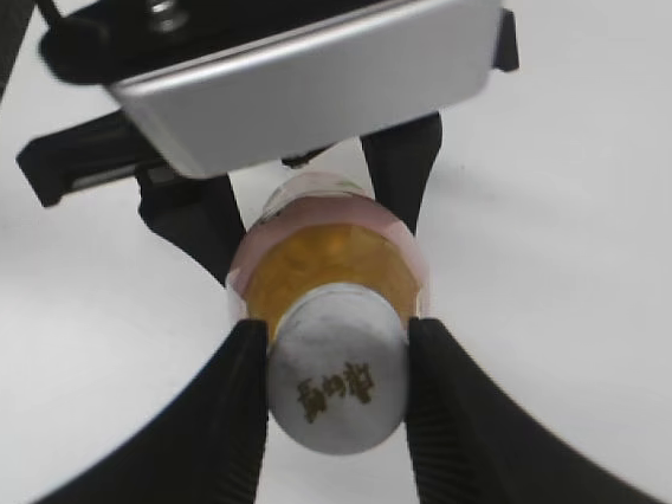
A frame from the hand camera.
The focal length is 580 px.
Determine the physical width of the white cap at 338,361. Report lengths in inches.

1.0 in

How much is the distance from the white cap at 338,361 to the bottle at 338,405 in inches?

0.3 in

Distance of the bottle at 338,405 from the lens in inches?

4.1 in

